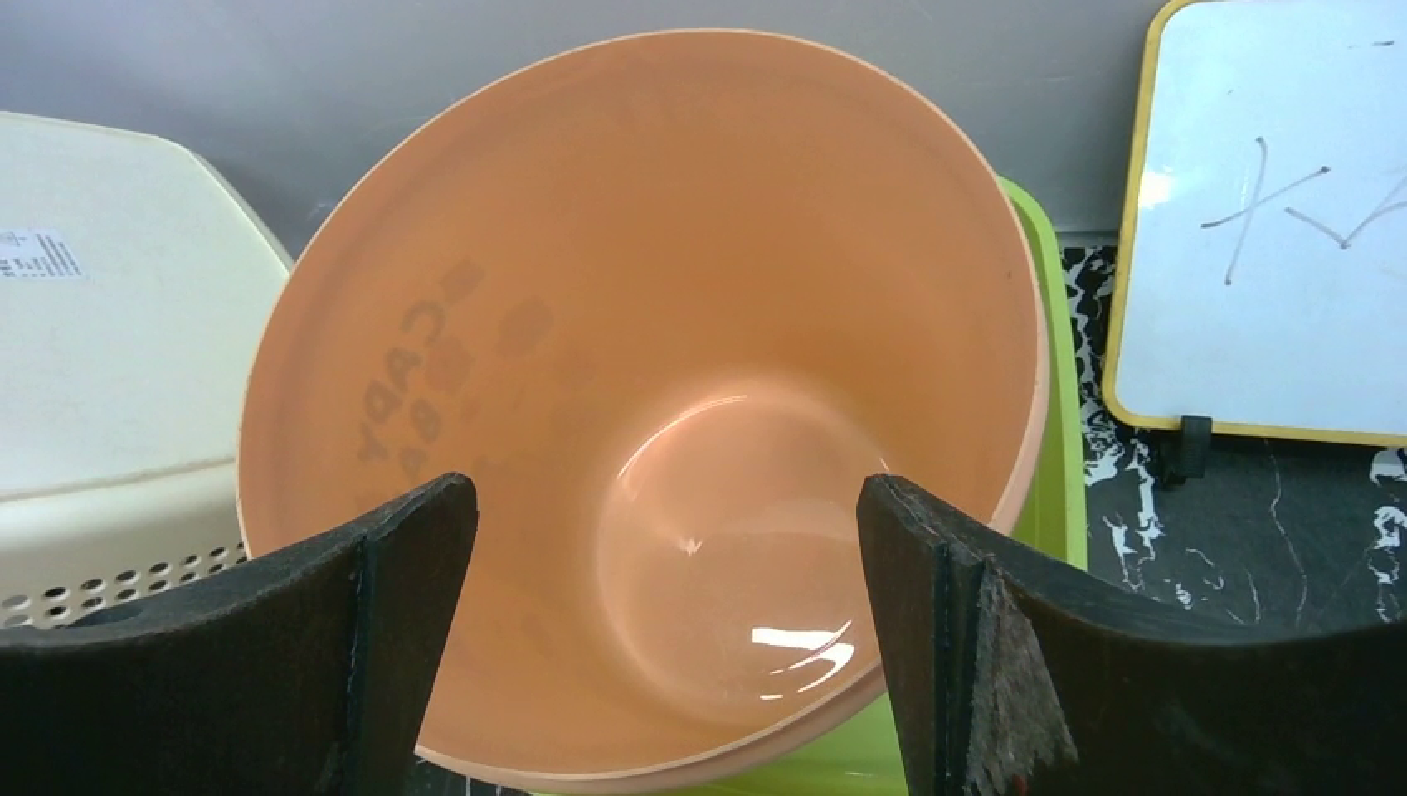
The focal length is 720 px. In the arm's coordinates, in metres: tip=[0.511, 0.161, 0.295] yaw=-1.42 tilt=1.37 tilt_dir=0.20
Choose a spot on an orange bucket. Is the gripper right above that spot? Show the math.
Orange bucket: pixel (664, 332)
Spot straight below the gripper: (805, 664)
Error right in the image ≈ -0.054 m
Error up in the image ≈ 0.164 m
Image right, in the arm's axes = (cos(yaw), sin(yaw)) = (cos(-1.42), sin(-1.42)) = (0.150, -0.989)
Image up, in the arm's axes = (-sin(yaw), cos(yaw)) = (0.989, 0.150)
Move = error right × image right + error up × image up = -0.054 × (0.150, -0.989) + 0.164 × (0.989, 0.150) = (0.154, 0.078) m
Goal = tip + move = (0.511, 0.161) + (0.154, 0.078) = (0.665, 0.239) m
Length of the move = √(0.154² + 0.078²) = 0.173 m
Lined up (within 0.02 m)? 0.173 ≥ 0.02, so no
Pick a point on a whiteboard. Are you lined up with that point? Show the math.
Whiteboard: pixel (1278, 216)
Spot straight below the gripper: (805, 664)
Error right in the image ≈ 0.252 m
Error up in the image ≈ 0.181 m
Image right, in the arm's axes = (cos(yaw), sin(yaw)) = (cos(-1.42), sin(-1.42)) = (0.150, -0.989)
Image up, in the arm's axes = (-sin(yaw), cos(yaw)) = (0.989, 0.150)
Move = error right × image right + error up × image up = 0.252 × (0.150, -0.989) + 0.181 × (0.989, 0.150) = (0.217, -0.222) m
Goal = tip + move = (0.511, 0.161) + (0.217, -0.222) = (0.728, -0.061) m
Length of the move = √(0.217² + (-0.222)²) = 0.310 m
Lined up (within 0.02 m)? 0.310 ≥ 0.02, so no
